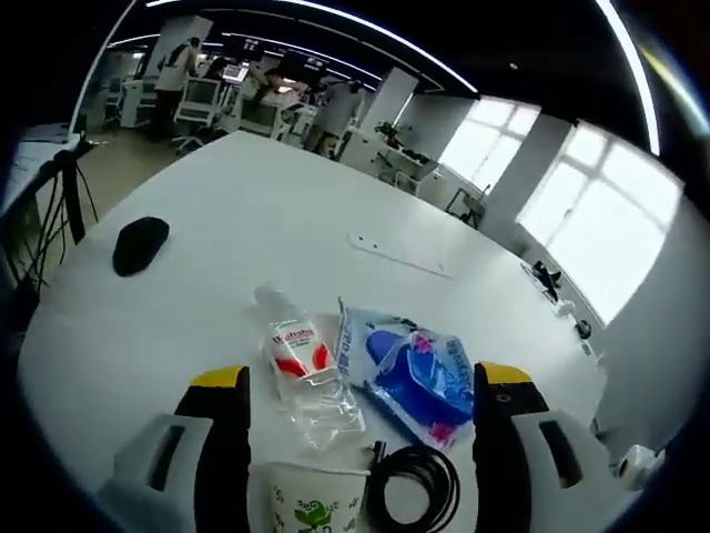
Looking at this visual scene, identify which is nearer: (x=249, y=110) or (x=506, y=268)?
(x=506, y=268)

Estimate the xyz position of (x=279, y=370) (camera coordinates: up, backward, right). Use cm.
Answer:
(-8.6, -16.7, -6.7)

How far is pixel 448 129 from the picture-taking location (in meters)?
4.204

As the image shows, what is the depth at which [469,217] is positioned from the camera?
2.919 m

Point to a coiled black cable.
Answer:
[413,489]

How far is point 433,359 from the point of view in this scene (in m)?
0.266

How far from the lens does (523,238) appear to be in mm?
2327

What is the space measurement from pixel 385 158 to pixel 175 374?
11.036 feet

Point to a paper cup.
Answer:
(316, 502)

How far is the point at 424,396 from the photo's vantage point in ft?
0.726

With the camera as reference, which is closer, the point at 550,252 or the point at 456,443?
the point at 456,443

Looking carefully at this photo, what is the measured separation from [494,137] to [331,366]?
430.5 centimetres

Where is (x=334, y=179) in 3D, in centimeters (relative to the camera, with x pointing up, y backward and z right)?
(27.2, -71.6, -8.9)

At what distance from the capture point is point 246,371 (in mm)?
96

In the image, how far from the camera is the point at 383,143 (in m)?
2.912

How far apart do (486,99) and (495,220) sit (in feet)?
12.469

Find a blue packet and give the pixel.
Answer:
[413, 372]

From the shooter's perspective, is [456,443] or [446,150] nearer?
[456,443]

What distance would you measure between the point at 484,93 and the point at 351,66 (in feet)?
10.719

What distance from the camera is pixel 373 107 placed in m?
4.725

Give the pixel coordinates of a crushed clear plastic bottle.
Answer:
[302,372]
